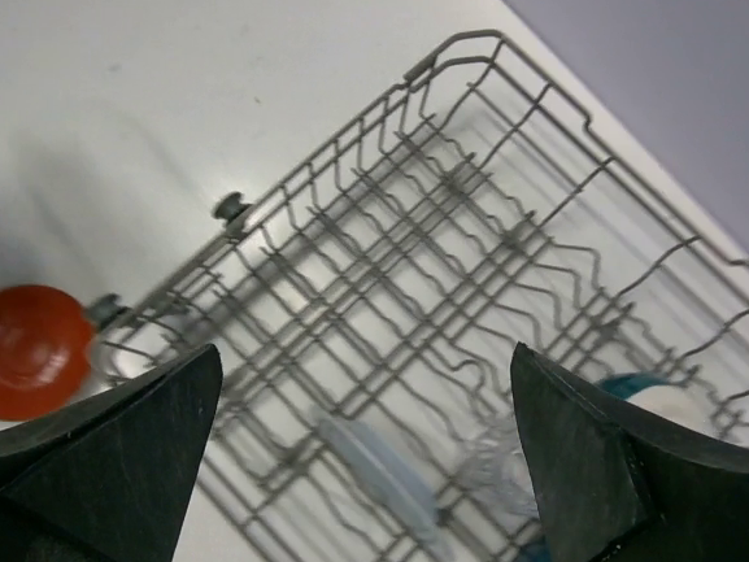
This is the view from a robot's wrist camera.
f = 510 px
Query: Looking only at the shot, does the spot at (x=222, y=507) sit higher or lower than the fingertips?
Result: lower
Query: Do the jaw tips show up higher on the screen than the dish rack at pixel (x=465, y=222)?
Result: no
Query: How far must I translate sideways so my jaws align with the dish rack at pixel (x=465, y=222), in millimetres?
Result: right by 86 mm
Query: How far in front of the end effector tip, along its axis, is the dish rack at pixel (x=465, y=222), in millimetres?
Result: about 294 mm
